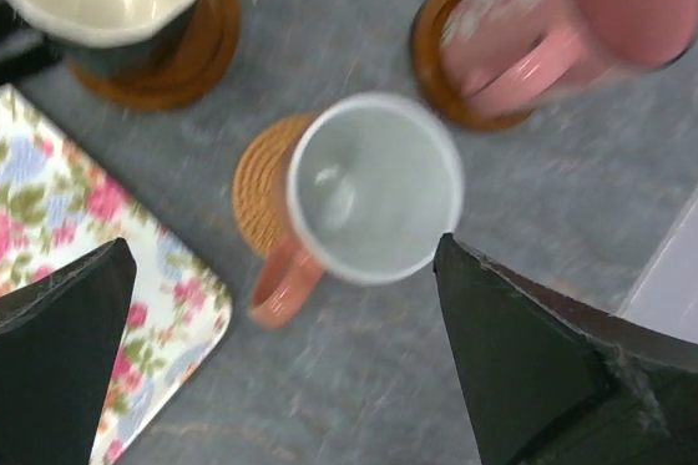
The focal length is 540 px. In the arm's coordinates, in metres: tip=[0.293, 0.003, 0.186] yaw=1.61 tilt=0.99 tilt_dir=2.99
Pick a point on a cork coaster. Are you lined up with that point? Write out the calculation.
Cork coaster: pixel (257, 216)
Going straight down, the gripper lands at: (202, 240)
Error right in the image ≈ 0.033 m
Error up in the image ≈ 0.015 m
Image right, in the arm's axes = (cos(yaw), sin(yaw)) = (cos(1.61), sin(1.61)) = (-0.039, 0.999)
Image up, in the arm's axes = (-sin(yaw), cos(yaw)) = (-0.999, -0.039)
Move = error right * image right + error up * image up = 0.033 * (-0.039, 0.999) + 0.015 * (-0.999, -0.039) = (-0.016, 0.032) m
Target = tip + move = (0.293, 0.003) + (-0.016, 0.032) = (0.277, 0.035) m
Distance to move = sqrt((-0.016)^2 + 0.032^2) = 0.036 m
Lined up (within 0.02 m)? 0.036 >= 0.02, so no
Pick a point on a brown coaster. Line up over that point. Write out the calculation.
Brown coaster: pixel (440, 91)
Going straight down, the gripper lands at: (202, 240)
Error right in the image ≈ 0.155 m
Error up in the image ≈ 0.098 m
Image right, in the arm's axes = (cos(yaw), sin(yaw)) = (cos(1.61), sin(1.61)) = (-0.039, 0.999)
Image up, in the arm's axes = (-sin(yaw), cos(yaw)) = (-0.999, -0.039)
Move = error right * image right + error up * image up = 0.155 * (-0.039, 0.999) + 0.098 * (-0.999, -0.039) = (-0.104, 0.151) m
Target = tip + move = (0.293, 0.003) + (-0.104, 0.151) = (0.189, 0.154) m
Distance to move = sqrt((-0.104)^2 + 0.151^2) = 0.183 m
Lined up already (within 0.02 m)? 0.183 >= 0.02, so no
